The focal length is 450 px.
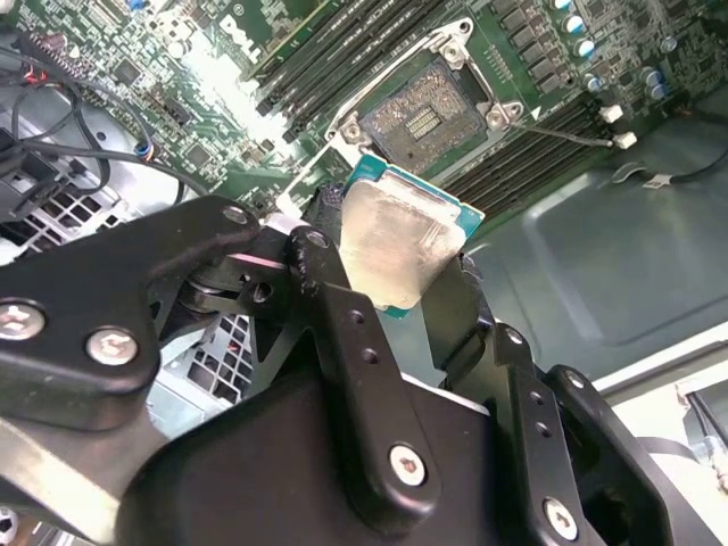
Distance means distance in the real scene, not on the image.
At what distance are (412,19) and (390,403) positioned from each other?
22.7 cm

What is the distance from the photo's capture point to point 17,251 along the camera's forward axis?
0.246 m

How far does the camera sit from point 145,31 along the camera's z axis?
0.798 feet

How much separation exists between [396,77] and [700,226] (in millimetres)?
171

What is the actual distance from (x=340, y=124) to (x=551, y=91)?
123 mm

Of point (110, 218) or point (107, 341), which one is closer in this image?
point (107, 341)

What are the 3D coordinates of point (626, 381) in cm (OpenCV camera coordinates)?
(10.6, 4.5, 18.0)

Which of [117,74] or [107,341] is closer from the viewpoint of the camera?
[107,341]

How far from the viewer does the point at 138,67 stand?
25.4cm

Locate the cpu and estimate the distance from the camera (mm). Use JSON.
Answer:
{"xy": [393, 233], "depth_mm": 144}

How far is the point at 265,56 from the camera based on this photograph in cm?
25.0

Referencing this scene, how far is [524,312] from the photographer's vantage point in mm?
245

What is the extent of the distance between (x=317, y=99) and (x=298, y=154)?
0.037m

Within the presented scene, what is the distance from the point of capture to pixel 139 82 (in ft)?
0.848

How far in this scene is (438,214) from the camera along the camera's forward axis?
0.464 feet

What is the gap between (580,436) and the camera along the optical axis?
101 millimetres

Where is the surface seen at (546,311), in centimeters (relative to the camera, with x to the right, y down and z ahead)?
(9.7, 2.1, 23.6)

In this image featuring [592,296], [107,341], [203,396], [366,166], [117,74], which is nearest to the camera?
[107,341]
